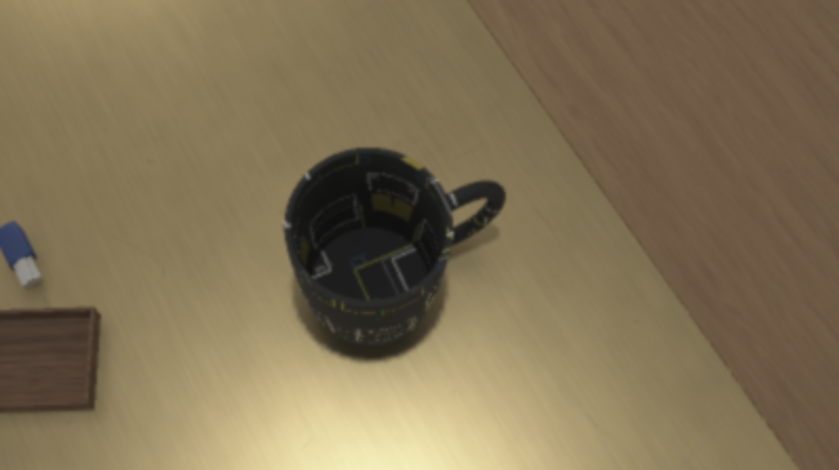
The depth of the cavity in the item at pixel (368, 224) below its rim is 3.8 inches.
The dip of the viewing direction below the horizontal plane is 70 deg.
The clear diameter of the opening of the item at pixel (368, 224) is 3.2 inches.
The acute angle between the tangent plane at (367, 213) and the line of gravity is 6 deg.
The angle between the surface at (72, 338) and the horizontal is 0 deg.
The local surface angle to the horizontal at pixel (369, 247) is 0 deg.
